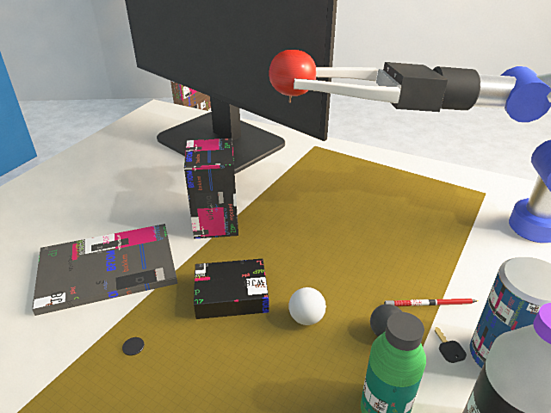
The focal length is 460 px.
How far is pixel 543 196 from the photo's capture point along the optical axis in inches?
24.78

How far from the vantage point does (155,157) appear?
858 millimetres

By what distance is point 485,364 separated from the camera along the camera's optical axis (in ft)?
1.215

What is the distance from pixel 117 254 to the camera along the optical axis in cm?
62.0

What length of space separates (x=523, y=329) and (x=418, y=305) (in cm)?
20.8

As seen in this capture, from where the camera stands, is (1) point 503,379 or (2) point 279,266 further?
(2) point 279,266

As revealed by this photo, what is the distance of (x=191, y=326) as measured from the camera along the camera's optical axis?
1.754 ft

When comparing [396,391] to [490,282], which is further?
[490,282]

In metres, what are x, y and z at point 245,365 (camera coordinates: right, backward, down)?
(-0.032, -0.492, 0.171)

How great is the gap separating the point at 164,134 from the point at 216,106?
124 mm

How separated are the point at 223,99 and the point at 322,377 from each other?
53.5cm

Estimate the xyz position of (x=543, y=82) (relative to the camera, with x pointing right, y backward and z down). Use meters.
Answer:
(0.337, -0.574, -0.156)

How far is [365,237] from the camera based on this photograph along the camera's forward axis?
666mm

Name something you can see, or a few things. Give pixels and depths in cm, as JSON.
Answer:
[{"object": "coin", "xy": [133, 346], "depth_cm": 51.0}, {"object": "pen", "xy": [431, 302], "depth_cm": 55.6}, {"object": "book", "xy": [102, 268], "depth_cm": 59.7}, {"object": "box", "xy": [211, 188], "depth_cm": 61.4}]

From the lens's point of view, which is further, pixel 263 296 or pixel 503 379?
pixel 263 296

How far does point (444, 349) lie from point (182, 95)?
1926 millimetres

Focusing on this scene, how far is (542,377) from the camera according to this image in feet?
1.067

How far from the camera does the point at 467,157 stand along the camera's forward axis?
7.612ft
